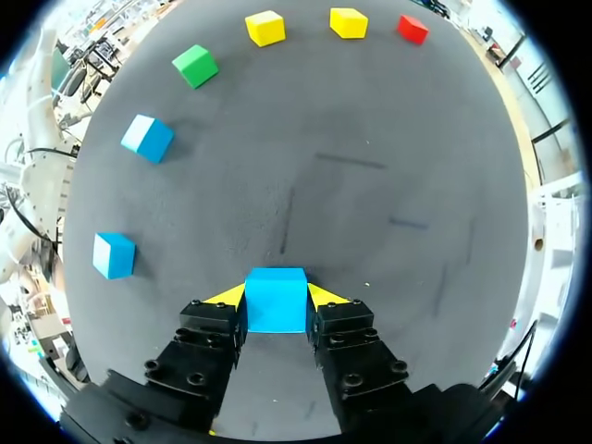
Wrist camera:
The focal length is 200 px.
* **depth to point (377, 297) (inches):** 4.5
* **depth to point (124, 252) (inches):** 4.7
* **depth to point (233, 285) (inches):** 4.9
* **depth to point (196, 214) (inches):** 5.2
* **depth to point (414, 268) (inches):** 4.5
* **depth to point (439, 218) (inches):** 4.5
